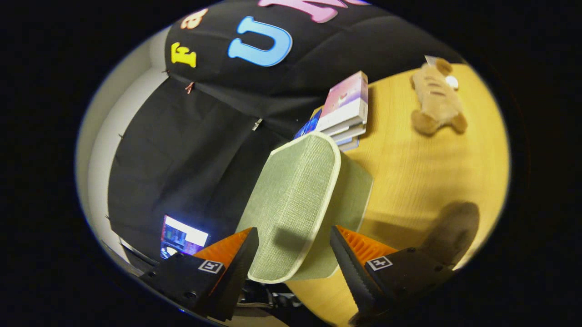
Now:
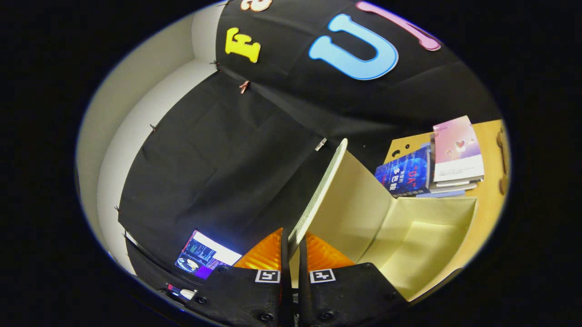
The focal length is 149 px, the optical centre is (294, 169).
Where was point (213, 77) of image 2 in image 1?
[165, 83]
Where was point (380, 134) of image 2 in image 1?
[306, 106]
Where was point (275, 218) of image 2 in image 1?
[227, 195]
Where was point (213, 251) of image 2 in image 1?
[184, 233]
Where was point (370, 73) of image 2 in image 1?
[273, 59]
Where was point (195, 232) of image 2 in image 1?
[166, 217]
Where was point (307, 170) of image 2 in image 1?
[246, 149]
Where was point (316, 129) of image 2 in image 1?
[253, 112]
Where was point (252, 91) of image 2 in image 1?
[196, 90]
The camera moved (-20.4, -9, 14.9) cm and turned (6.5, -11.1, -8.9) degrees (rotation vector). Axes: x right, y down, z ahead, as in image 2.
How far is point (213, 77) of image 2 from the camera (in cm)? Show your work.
Match in image 1: (165, 83)
Lens distortion: too large to triangulate
Depth ≈ 97.7 cm
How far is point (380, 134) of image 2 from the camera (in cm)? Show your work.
Match in image 1: (306, 106)
Lens distortion: too large to triangulate
Depth ≈ 76.6 cm
